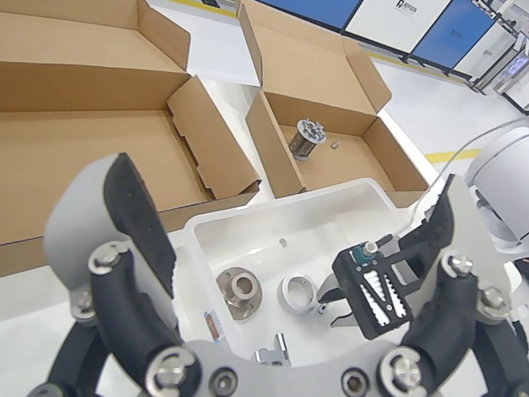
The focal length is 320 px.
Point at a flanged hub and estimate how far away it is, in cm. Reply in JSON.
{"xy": [238, 288], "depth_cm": 35.8}
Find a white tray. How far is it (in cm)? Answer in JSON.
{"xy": [364, 184], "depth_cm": 45.3}
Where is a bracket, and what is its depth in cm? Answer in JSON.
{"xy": [278, 354], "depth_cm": 31.8}
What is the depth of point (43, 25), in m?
0.461
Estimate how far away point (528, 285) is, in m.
1.716
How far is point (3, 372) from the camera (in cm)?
23.3
